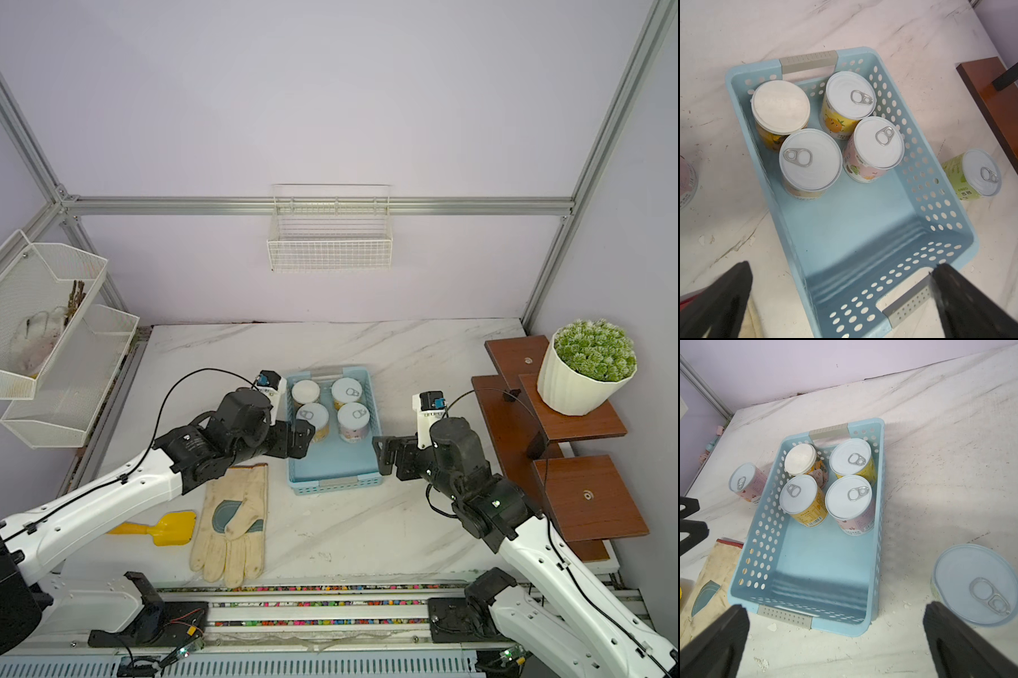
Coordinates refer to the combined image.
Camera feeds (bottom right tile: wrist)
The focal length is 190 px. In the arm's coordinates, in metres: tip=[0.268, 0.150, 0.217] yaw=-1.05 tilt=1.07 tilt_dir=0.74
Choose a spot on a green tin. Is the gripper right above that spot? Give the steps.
Green tin: pixel (977, 584)
Where the gripper would land: (891, 627)
Gap right in the image ≈ 0.099 m
Gap up in the image ≈ 0.033 m
Image right, in the arm's axes = (cos(yaw), sin(yaw)) = (cos(-1.05), sin(-1.05)) = (0.498, -0.867)
Image up, in the arm's axes = (-sin(yaw), cos(yaw)) = (0.867, 0.498)
Move = gap right × image right + gap up × image up = 0.099 × (0.498, -0.867) + 0.033 × (0.867, 0.498) = (0.078, -0.069) m
Target = tip + move = (0.268, 0.150) + (0.078, -0.069) = (0.346, 0.081) m
Length of the move = √(0.078² + (-0.069)²) = 0.104 m
Lined up (within 0.02 m)? 0.104 ≥ 0.02, so no
